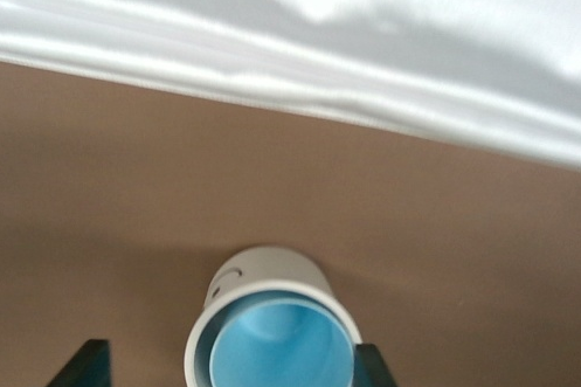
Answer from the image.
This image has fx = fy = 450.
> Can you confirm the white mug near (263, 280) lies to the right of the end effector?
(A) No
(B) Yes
B
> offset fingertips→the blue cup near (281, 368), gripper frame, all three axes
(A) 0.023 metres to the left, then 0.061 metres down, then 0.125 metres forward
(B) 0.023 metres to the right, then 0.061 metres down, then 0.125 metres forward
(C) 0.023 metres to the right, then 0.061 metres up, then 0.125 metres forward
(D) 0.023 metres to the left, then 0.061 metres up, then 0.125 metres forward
B
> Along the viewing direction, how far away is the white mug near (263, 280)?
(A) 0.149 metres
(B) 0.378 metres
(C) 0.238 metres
C
